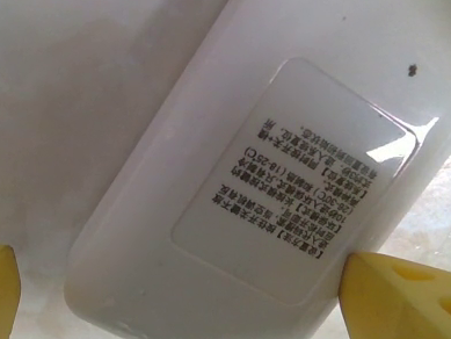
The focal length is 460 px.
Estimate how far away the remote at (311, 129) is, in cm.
8.9
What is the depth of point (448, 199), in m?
0.107
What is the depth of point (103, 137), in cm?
9.8
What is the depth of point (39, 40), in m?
0.093
